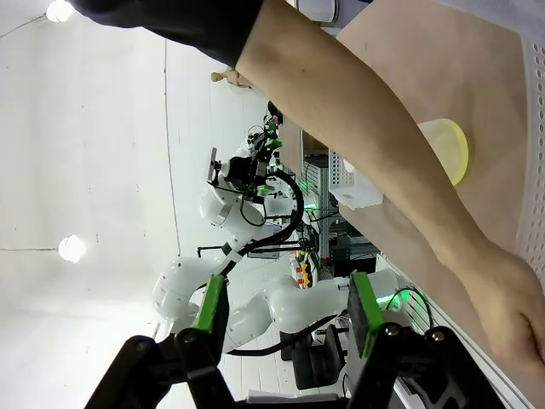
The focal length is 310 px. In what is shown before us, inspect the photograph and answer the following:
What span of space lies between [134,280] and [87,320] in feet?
3.007

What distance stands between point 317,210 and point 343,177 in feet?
3.549

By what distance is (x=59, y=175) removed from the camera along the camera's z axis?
3414 mm

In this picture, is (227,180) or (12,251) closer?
(227,180)

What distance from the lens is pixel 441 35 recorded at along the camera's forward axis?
37.5 centimetres

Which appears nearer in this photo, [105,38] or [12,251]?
[105,38]

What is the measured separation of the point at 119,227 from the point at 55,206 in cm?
102.0

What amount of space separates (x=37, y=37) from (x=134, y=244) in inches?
128.52

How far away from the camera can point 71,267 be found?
378.3 cm

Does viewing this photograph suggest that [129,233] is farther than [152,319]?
Yes

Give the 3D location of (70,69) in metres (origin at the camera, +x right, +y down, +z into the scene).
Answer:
(-2.609, -1.792, 3.045)

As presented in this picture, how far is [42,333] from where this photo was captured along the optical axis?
2795 millimetres

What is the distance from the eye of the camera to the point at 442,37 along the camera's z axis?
37.6cm

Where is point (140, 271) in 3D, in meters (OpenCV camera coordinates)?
(-1.872, 0.858, 3.976)

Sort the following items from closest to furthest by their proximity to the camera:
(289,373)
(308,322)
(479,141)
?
1. (479,141)
2. (308,322)
3. (289,373)

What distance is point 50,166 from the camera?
10.985 feet

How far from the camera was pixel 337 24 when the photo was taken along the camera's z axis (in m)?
2.619

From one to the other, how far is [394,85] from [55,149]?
4199 millimetres

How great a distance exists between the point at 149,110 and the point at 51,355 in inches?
124.02

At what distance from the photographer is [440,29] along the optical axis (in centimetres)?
37.5

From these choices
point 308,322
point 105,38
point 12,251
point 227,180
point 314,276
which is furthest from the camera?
point 12,251

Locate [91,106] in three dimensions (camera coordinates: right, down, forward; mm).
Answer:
(-2296, -1301, 3257)

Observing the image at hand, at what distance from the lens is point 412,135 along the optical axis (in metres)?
0.251
